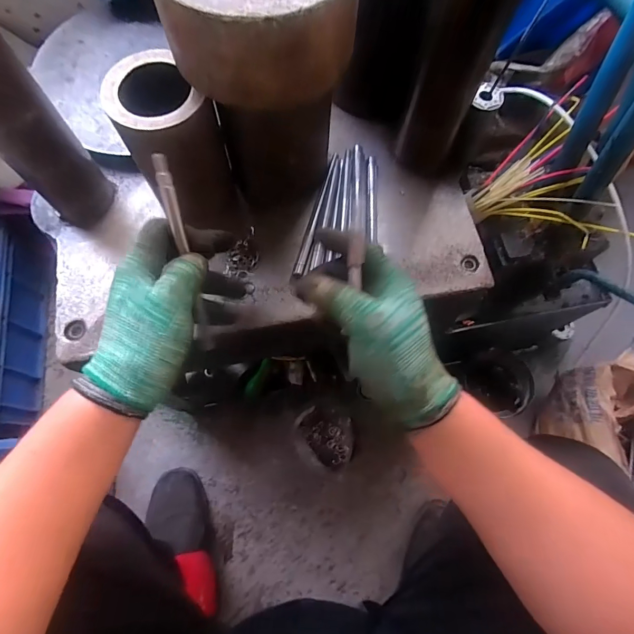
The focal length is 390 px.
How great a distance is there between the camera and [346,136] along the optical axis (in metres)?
0.489

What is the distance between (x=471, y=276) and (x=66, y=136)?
42.7 cm

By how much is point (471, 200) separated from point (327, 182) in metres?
0.218

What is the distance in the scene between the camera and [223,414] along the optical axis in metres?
0.810

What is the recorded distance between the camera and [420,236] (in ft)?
1.474

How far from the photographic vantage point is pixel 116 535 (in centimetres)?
38.2

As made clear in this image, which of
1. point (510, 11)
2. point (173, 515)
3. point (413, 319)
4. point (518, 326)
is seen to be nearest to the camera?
point (413, 319)

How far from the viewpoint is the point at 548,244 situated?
54.3 cm

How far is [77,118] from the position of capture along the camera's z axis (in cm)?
46.0

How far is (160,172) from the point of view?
290 millimetres

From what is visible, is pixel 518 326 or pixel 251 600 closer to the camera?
pixel 251 600

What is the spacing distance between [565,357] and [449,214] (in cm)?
58.0

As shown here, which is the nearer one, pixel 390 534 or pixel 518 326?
pixel 390 534

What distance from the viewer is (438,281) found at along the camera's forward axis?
430 mm

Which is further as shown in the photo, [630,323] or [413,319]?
[630,323]

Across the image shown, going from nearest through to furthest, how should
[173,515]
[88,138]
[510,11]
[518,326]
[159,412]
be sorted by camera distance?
[510,11] < [88,138] < [173,515] < [159,412] < [518,326]

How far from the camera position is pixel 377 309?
271 mm

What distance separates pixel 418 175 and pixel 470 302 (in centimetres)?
20.8

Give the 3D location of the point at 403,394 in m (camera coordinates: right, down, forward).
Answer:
(0.060, 0.054, 0.276)

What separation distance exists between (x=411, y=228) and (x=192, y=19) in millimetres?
291

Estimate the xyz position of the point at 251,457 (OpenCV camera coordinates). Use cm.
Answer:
(-13.2, 28.1, 79.0)

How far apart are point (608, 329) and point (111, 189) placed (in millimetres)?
898

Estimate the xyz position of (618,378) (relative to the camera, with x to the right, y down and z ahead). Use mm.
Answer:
(533, 108, 695)
